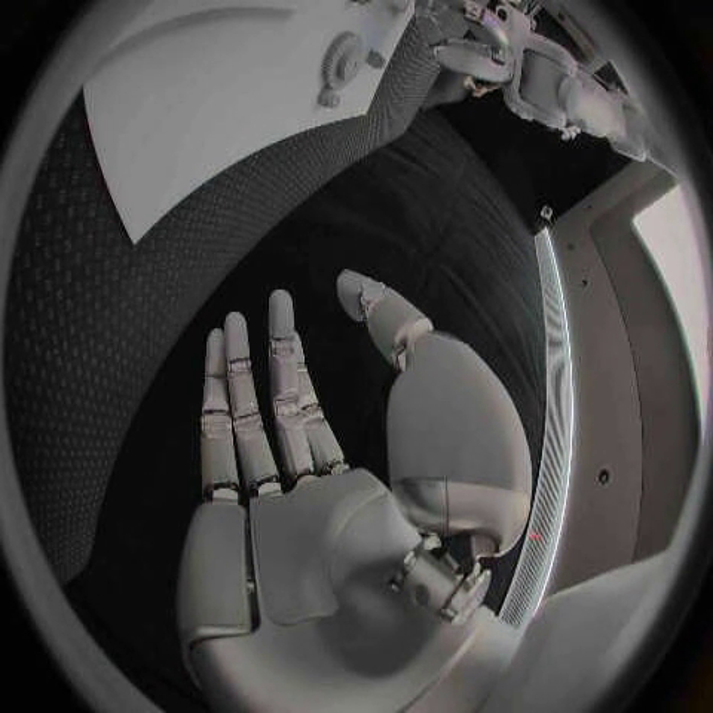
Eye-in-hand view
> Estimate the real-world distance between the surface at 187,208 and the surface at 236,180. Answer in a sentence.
The estimated distance from the surface at 236,180 to the surface at 187,208 is 5.9 cm.
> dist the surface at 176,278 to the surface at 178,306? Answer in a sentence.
The distance from the surface at 176,278 to the surface at 178,306 is 3.6 cm.
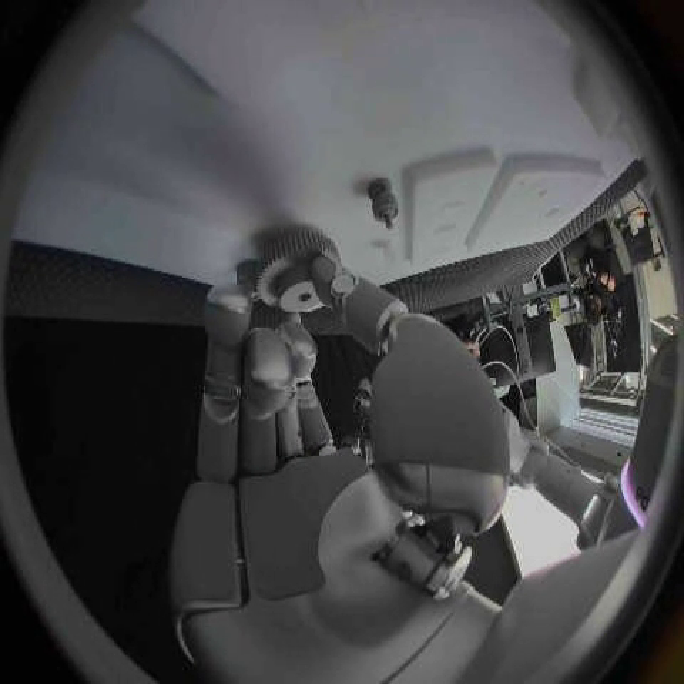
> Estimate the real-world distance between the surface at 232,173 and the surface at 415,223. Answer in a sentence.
The estimated distance from the surface at 415,223 to the surface at 232,173 is 11.4 cm.
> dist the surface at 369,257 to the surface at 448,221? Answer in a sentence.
The distance from the surface at 369,257 to the surface at 448,221 is 7.3 cm.
